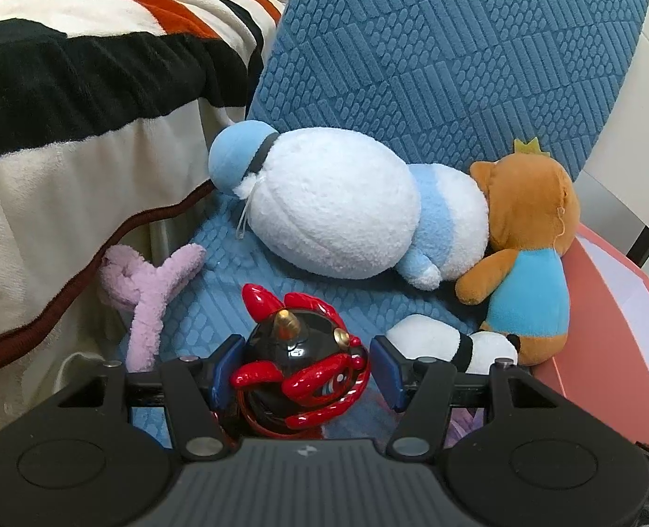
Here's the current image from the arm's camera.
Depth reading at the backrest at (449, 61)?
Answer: Approx. 0.277m
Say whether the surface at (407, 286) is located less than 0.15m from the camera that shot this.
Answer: No
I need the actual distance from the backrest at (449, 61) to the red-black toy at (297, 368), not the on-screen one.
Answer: Approx. 0.304m
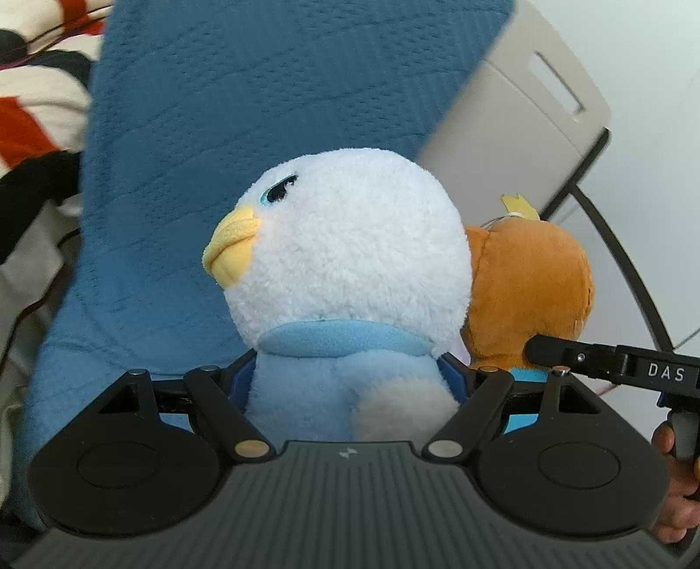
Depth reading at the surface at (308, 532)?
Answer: Approx. 0.040m
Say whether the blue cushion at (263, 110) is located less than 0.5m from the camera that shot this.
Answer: Yes
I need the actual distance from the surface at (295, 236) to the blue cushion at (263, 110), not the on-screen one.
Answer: Approx. 0.204m
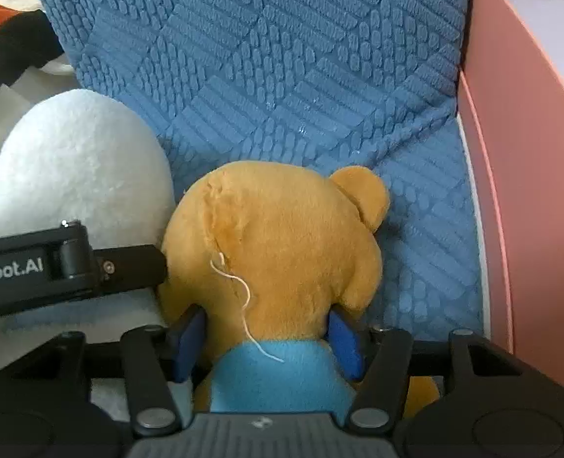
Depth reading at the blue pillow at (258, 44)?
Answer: Approx. 0.260m
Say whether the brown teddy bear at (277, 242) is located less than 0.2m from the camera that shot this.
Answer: Yes
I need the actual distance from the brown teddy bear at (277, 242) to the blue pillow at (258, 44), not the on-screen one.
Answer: Approx. 0.203m
